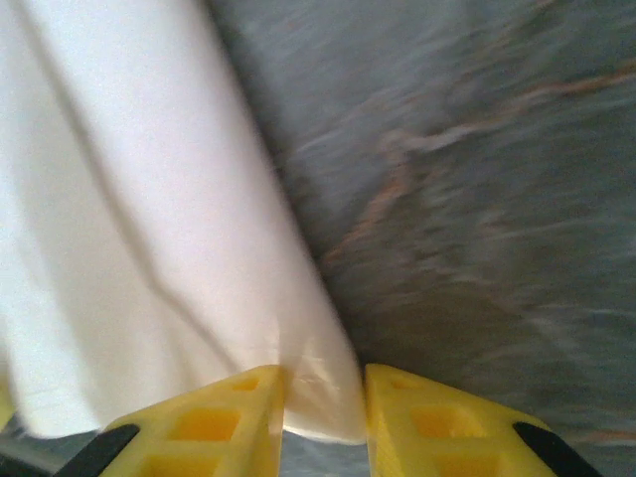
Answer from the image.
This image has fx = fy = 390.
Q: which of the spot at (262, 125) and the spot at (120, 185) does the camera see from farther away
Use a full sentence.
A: Between the spot at (262, 125) and the spot at (120, 185), the object deeper in the scene is the spot at (120, 185).
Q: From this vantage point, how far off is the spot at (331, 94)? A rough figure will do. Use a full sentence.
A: From the viewpoint of this photo, the spot at (331, 94) is 7 centimeters away.
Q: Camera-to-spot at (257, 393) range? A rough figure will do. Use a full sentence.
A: The spot at (257, 393) is at a depth of 7 centimeters.
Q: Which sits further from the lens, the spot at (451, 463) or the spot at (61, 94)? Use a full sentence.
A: Between the spot at (61, 94) and the spot at (451, 463), the greater distance from the camera belongs to the spot at (61, 94).
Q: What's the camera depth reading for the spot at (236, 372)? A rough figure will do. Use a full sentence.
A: In this image, the depth of the spot at (236, 372) is roughly 10 centimeters.
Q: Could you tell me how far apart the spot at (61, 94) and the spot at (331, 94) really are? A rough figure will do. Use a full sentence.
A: The estimated distance from the spot at (331, 94) to the spot at (61, 94) is 8 centimeters.
